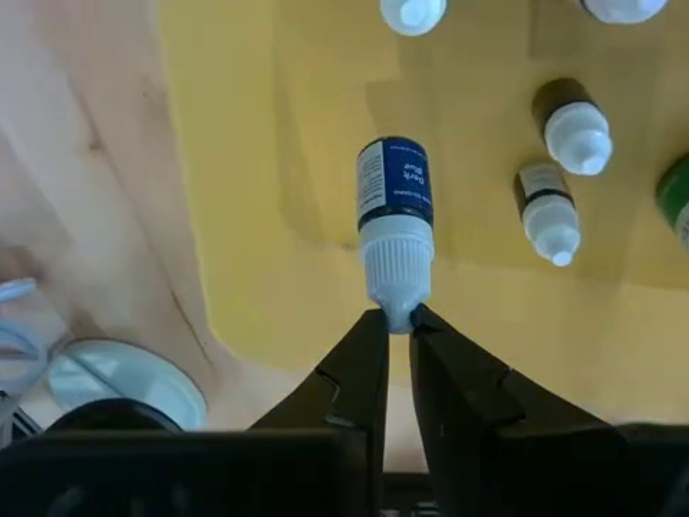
**Question:** is point (26, 185) nearer to camera compared to point (193, 119)
True or false?
**Answer:** False.

**Question:** What's the range from the camera to point (310, 280) (centimetres)?
**Answer:** ~23.4 cm.

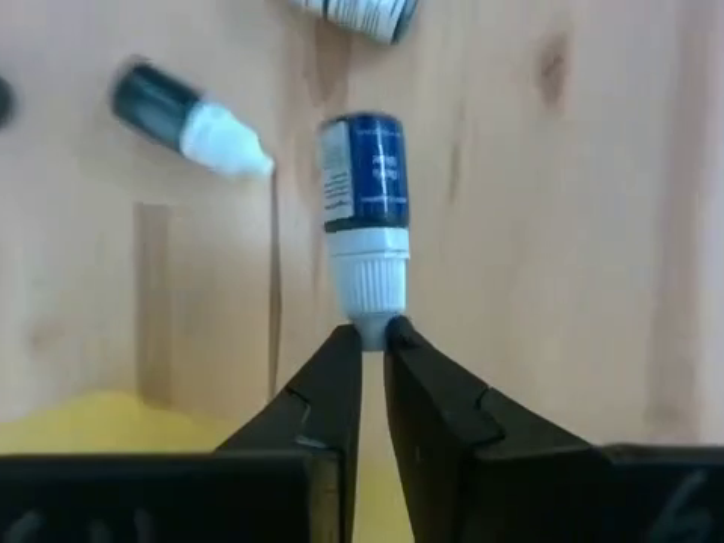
**Question:** is point (184, 421) nearer to camera compared to point (370, 180)
True or false?
**Answer:** False.

**Question:** What's the range from the camera to point (142, 38) (centimetres)?
**Answer:** ~14.6 cm.

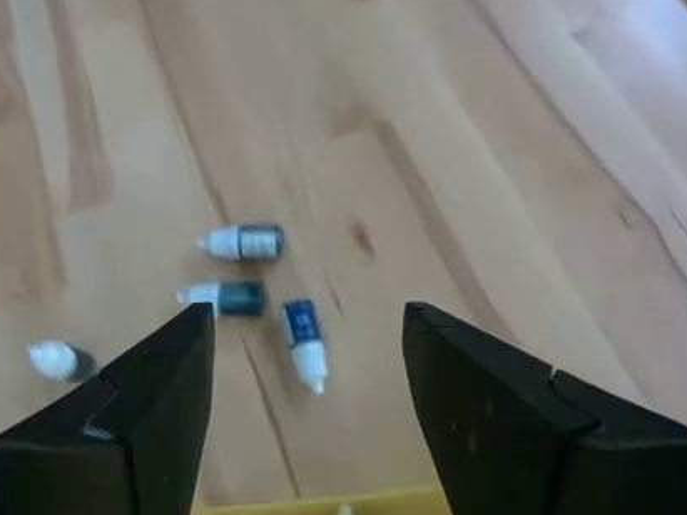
**Question:** What's the range from the camera to point (231, 266) (centimetres)?
**Answer:** ~31.1 cm.

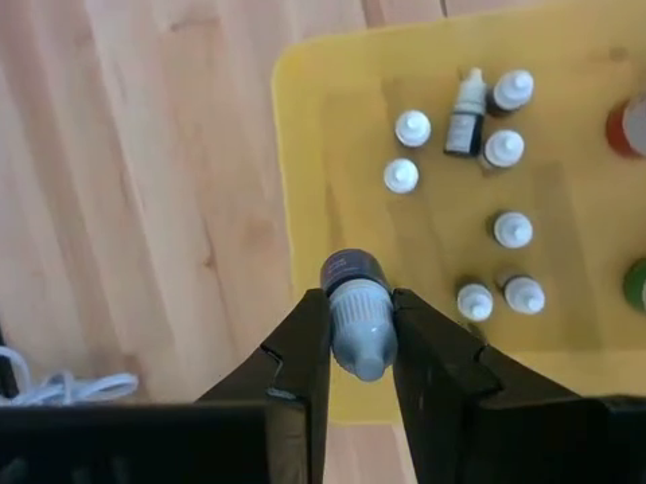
**Question:** What's the range from the camera to point (2, 78) (centimetres)?
**Answer:** ~31.1 cm.

